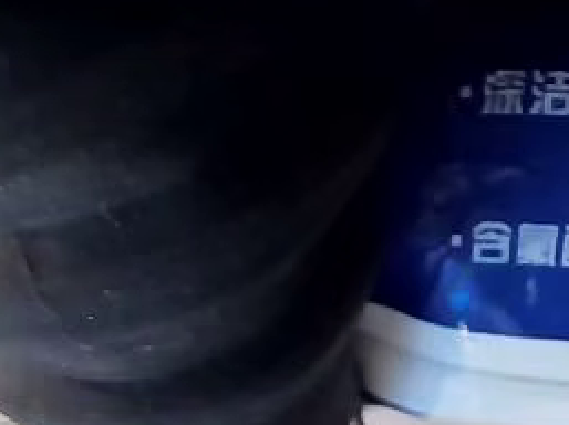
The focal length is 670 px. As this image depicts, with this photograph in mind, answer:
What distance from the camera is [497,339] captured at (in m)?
0.079

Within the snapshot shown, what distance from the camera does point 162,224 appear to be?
0.189ft

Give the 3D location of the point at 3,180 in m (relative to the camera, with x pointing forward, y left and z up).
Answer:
(0.055, 0.020, 0.002)

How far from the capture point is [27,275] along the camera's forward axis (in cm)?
6.1

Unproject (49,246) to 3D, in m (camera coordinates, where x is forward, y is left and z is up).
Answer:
(0.059, 0.019, -0.003)

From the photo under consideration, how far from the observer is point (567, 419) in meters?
0.078

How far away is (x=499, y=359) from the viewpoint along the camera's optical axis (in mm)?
79

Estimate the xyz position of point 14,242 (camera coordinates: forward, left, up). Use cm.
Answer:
(6.0, 2.2, -0.3)

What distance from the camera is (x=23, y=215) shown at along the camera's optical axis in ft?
0.189

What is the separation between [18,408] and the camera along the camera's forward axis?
0.075 meters

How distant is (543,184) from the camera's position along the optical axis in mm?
75

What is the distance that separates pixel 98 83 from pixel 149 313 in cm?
2.0

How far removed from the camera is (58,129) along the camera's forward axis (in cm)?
5.3
